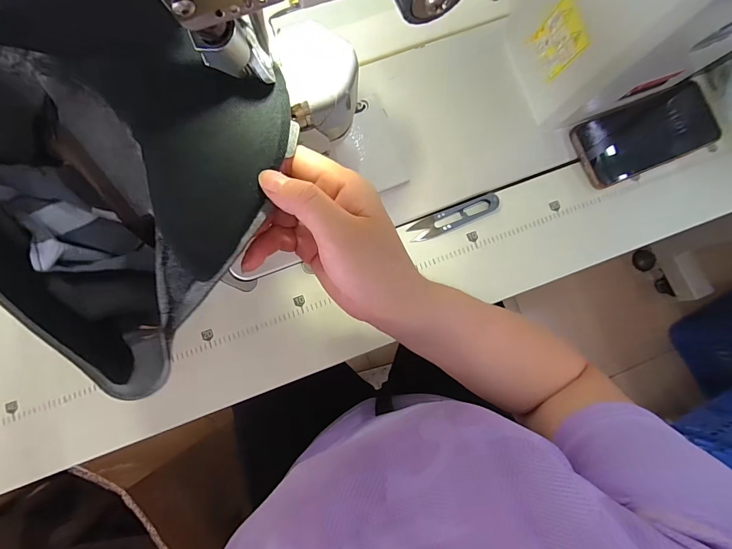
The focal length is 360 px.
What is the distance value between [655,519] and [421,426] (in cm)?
13.1

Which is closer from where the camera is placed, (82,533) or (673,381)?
(82,533)

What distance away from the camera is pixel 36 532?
2.525ft

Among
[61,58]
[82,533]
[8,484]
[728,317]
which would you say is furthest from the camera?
[728,317]

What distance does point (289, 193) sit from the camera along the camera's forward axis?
19.5 cm

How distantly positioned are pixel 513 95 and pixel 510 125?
3.2 centimetres

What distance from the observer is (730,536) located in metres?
0.165

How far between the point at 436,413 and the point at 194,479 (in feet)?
1.575

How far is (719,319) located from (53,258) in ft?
5.079

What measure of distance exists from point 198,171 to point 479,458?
0.759 feet

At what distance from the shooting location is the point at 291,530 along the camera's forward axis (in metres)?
0.208

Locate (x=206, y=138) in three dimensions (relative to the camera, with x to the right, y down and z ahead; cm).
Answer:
(-8.8, -7.4, 19.9)

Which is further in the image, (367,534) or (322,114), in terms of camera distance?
(322,114)

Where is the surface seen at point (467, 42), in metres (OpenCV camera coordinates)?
(0.112, -0.257, 0.403)

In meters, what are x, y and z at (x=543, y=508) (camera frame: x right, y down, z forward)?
(0.092, 0.121, 0.188)

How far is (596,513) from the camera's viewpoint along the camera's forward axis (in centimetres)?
18.5

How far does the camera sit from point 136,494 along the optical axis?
49.2cm

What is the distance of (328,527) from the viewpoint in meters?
0.207

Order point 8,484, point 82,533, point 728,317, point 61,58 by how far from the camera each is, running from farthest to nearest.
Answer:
point 728,317 → point 82,533 → point 8,484 → point 61,58

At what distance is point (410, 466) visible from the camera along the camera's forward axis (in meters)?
0.232

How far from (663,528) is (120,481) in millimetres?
545

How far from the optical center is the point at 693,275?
3.407ft

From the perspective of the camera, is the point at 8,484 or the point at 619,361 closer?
the point at 8,484
